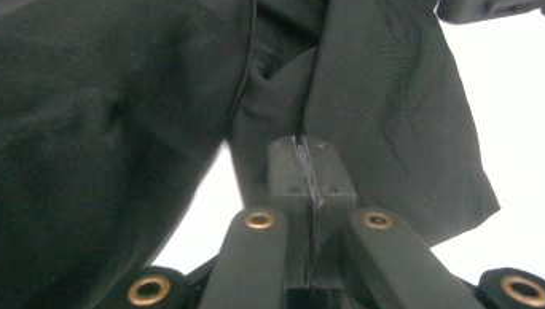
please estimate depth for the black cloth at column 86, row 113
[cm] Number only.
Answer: 6.4
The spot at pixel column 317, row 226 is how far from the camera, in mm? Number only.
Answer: 81
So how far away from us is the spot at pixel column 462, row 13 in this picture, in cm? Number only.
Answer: 15.2
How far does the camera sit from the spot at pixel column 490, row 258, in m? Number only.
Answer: 0.162
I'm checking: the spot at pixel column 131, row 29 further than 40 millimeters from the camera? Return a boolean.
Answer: True
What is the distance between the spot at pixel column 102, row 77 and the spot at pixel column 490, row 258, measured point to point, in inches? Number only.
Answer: 6.9
